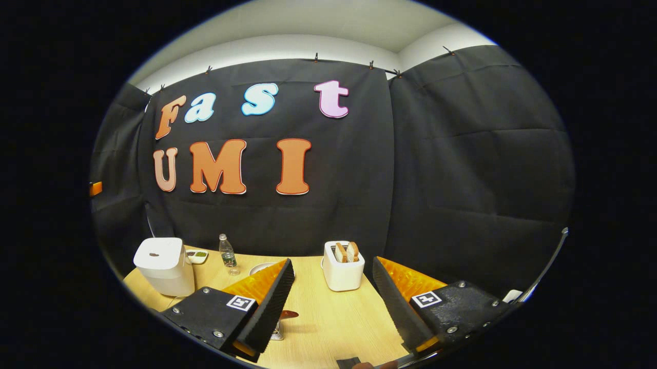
Seen from the camera, pixel [219, 110] lies at a depth of 67 cm.
Of pixel [216, 163] and pixel [362, 268], the one sitting further away is pixel [216, 163].
Between pixel [423, 220] and pixel [366, 104], the greater distance from the camera belongs to pixel [366, 104].
The image puts pixel [212, 165] at a depth of 71 cm.
The estimated depth of pixel [333, 232] from the camera is 85 cm.
The segment joining pixel [366, 104] and pixel [423, 220] has a length of 78 cm.
